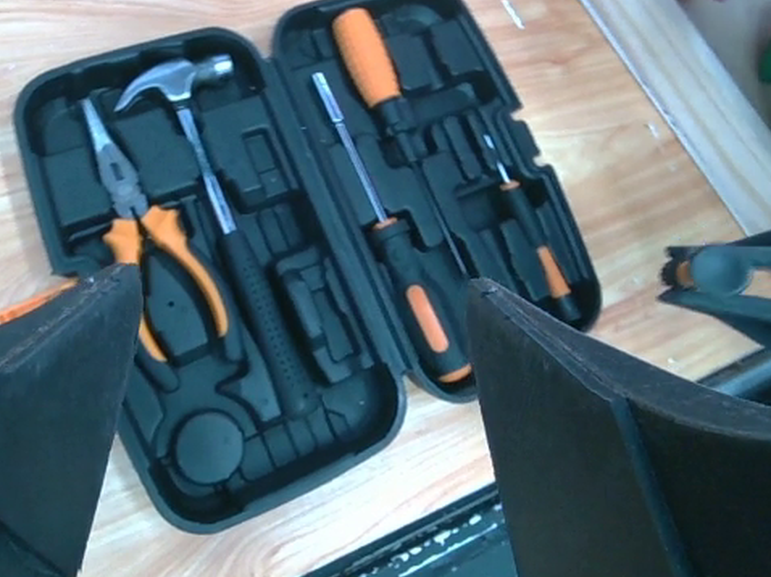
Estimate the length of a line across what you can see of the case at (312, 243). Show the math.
Physical size ≈ 24.6 cm
Endpoints: (228, 31), (391, 439)
Apparent size = √((391 - 228)² + (439 - 31)²) = 439 px
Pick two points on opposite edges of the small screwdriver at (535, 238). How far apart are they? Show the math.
Physical size ≈ 12.8 cm
Endpoints: (487, 134), (573, 319)
Apparent size = √((573 - 487)² + (319 - 134)²) = 204 px
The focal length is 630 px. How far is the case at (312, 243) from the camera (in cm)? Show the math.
Depth = focal length × physical size / apparent size = 630 × 24.6 / 439 = 35.3 cm
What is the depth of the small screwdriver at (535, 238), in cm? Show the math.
Depth = focal length × physical size / apparent size = 630 × 12.8 / 204 = 39.5 cm
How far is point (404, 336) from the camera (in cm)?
35.2
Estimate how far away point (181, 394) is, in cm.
33.1
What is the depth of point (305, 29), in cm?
40.7
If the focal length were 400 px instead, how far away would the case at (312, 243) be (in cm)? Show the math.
Depth = focal length × physical size / apparent size = 400 × 24.6 / 439 = 22.4 cm
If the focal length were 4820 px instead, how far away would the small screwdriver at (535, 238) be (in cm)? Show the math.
Depth = focal length × physical size / apparent size = 4820 × 12.8 / 204 = 302.4 cm
